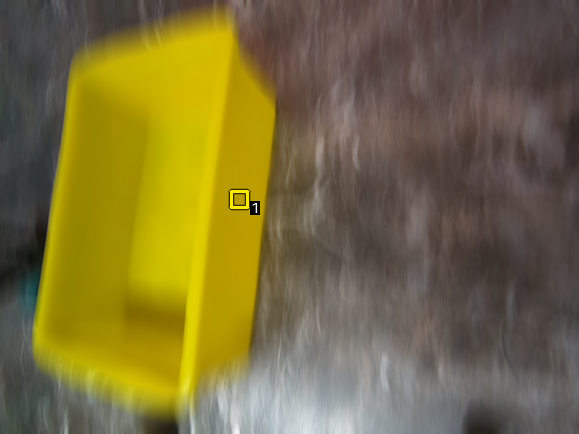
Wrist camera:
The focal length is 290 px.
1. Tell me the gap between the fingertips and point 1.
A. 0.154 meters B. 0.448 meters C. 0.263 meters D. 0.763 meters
A
